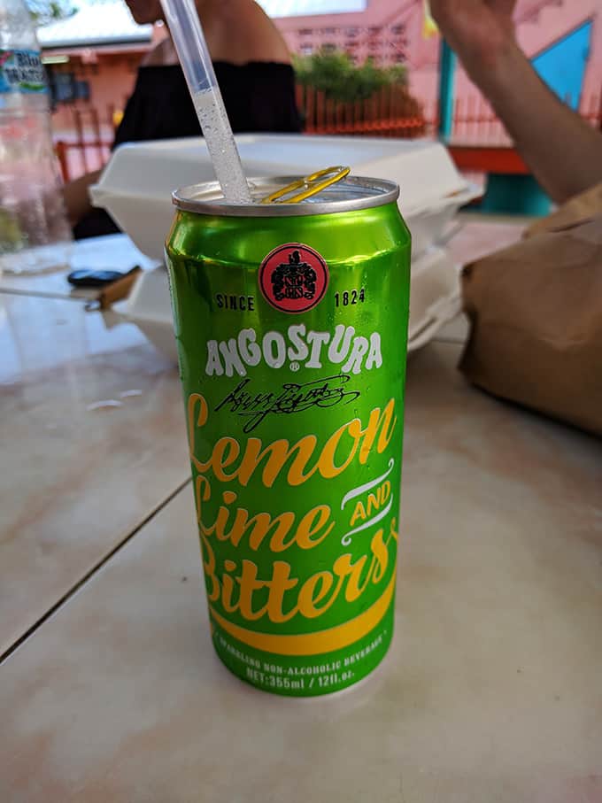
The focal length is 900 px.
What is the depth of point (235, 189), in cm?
23.7
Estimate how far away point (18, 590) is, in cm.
30.0
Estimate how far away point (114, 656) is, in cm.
27.5
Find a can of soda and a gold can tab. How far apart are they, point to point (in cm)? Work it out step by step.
Can of soda: at (293, 424), depth ≈ 22.8 cm
Gold can tab: at (307, 186), depth ≈ 25.3 cm
Gap across the image ≈ 6.6 cm
Depth gap = 25.3 − 22.8 = 2.5 cm
Distance = √(gap across the image² + depth gap²) = √(6.6² + 2.5²) = 7.1 cm
